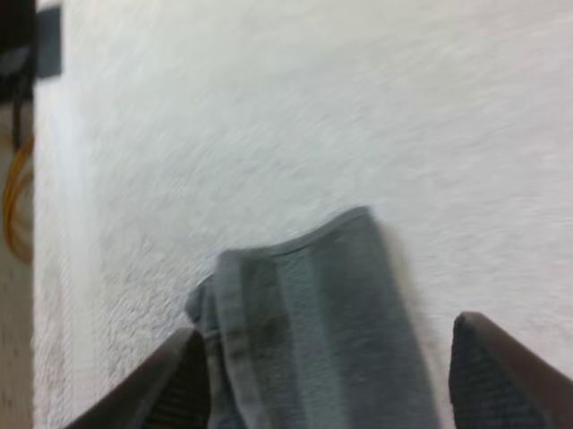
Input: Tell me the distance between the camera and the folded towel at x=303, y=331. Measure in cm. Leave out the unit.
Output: 34.5
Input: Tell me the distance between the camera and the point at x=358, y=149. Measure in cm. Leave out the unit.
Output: 39.0
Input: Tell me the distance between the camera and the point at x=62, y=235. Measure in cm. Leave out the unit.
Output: 40.1
